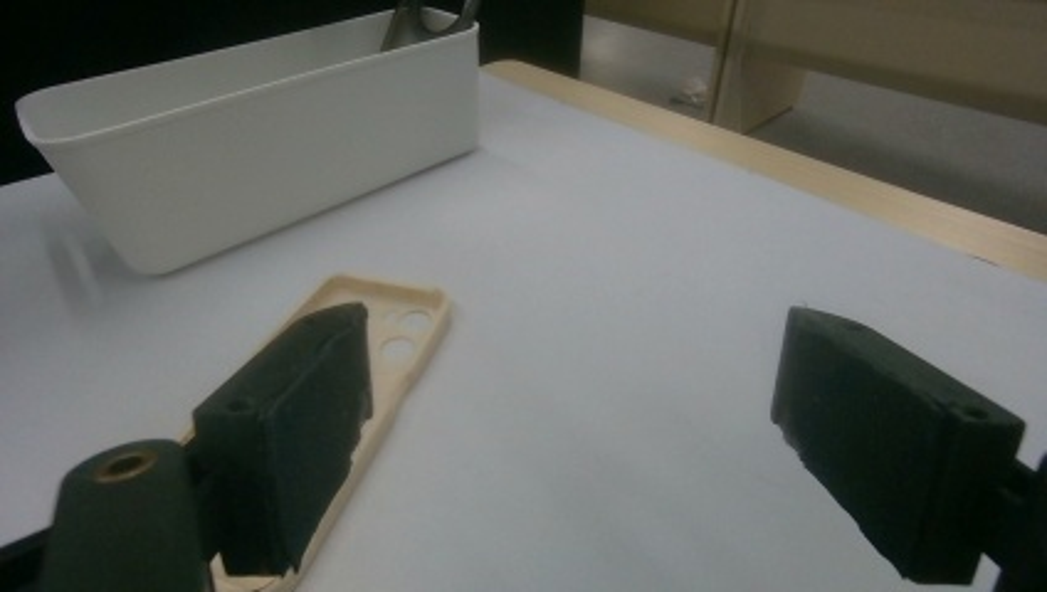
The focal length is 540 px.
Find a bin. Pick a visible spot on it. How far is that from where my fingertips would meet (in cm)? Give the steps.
Where the fingertips would meet: pixel (565, 327), depth ≈ 11.2 cm
Bin: pixel (265, 149), depth ≈ 32.4 cm
Ahead = object depth − fingertip depth = 32.4 − 11.2 = 21.2 cm
Right of the fingertips ≈ -16.5 cm
Down from the fingertips ≈ -9.5 cm
Total distance = √(ahead² + right² + down²) = √(21.2² + (-16.5)² + (-9.5)²) = 28.5 cm
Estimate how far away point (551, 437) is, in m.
0.24
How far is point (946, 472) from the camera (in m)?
0.07
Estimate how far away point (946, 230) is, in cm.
37.2
